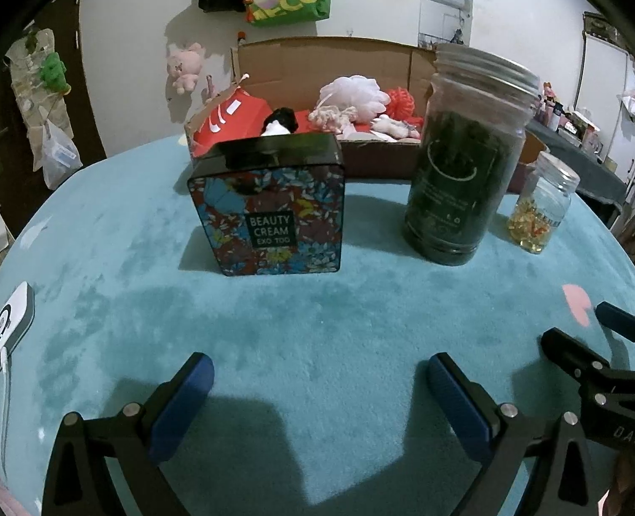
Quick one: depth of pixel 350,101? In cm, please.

Approx. 28.6 centimeters.

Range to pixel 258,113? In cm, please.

Approx. 31.1 centimeters.

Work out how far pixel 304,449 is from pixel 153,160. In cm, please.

Approx. 37.1 centimeters.

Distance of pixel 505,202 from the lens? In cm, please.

Approx. 20.7 centimeters.

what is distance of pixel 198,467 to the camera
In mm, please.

Approx. 69 millimeters.

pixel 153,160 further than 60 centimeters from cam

No.

